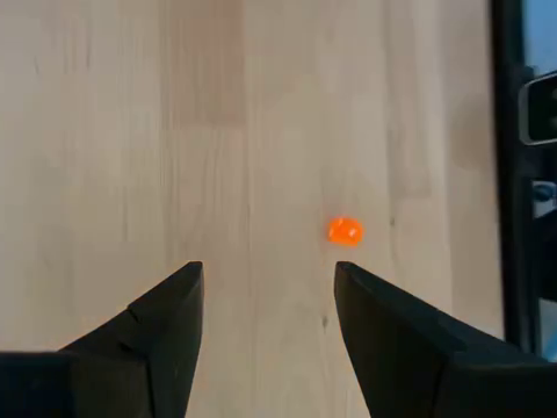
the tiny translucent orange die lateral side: right
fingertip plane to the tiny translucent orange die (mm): 131
